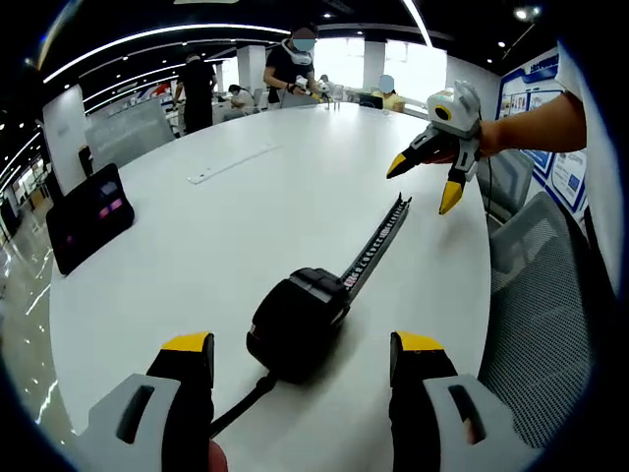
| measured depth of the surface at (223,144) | 637 millimeters |
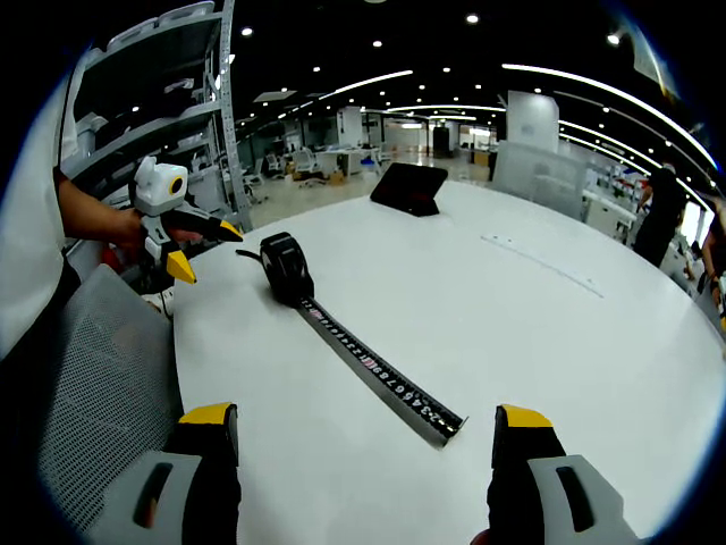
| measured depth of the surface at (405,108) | 4886 millimeters |
